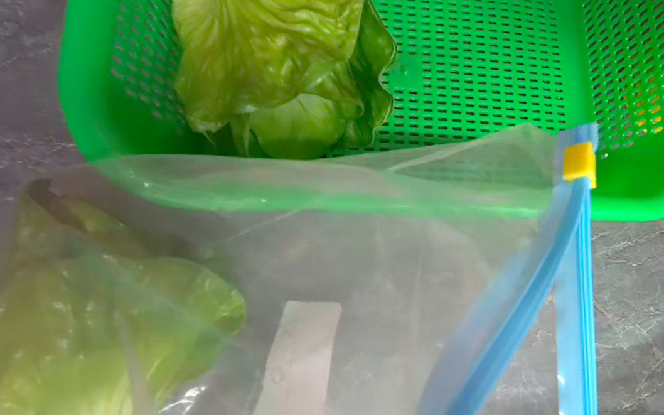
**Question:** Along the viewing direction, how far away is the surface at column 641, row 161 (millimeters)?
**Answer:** Approx. 266 mm.

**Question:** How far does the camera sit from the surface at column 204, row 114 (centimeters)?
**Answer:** Approx. 24.2 cm.

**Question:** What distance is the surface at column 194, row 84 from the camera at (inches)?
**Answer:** Approx. 9.9 in.

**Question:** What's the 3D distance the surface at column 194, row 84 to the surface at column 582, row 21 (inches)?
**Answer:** Approx. 12.5 in.

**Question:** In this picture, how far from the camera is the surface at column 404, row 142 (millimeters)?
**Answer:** Approx. 327 mm.

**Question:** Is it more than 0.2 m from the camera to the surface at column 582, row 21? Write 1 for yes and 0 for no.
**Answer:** 1

